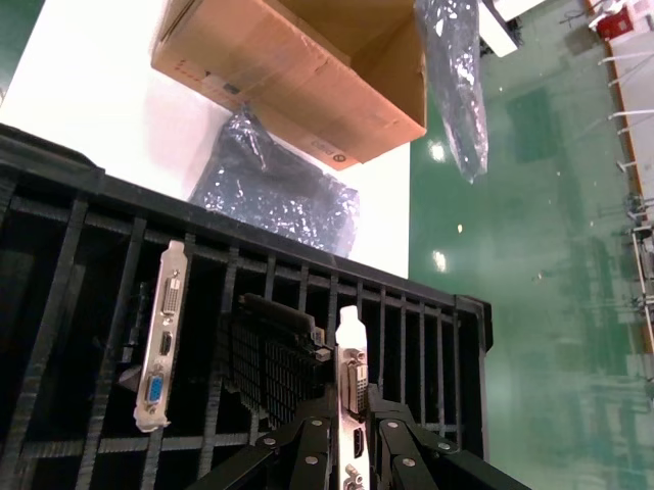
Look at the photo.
Say which is nearer to the lens: the surface at <500, 163> or the surface at <458, 393>.
=> Of the surface at <500, 163> and the surface at <458, 393>, the lower depth value goes to the surface at <458, 393>.
What's the camera depth reading for the surface at <575, 103>?
=> From the viewpoint of this photo, the surface at <575, 103> is 4852 millimetres away.
Note to self: check how much farther the surface at <108, 144> is from the camera than the surface at <33, 211>.
=> The additional distance from the camera to the surface at <108, 144>, beyond the surface at <33, 211>, is 164 millimetres.
distance camera the surface at <57, 434>
=> The distance between the camera and the surface at <57, 434> comes out to 246 millimetres.
Depth of the surface at <431, 41> from the viewer?
=> The surface at <431, 41> lies at roughly 241 millimetres from the camera.
